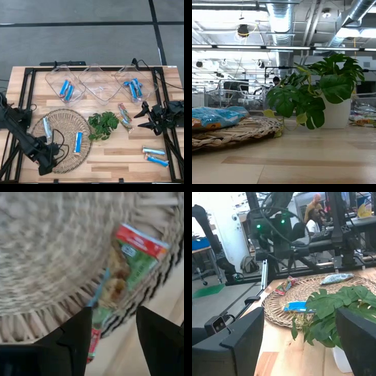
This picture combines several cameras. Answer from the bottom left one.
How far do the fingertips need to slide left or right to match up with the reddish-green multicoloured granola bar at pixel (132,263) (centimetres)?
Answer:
right: 1.9
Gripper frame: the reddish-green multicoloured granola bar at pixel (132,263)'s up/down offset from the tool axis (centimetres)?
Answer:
up: 2.3
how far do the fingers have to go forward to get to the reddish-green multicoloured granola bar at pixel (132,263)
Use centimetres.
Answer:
5.3
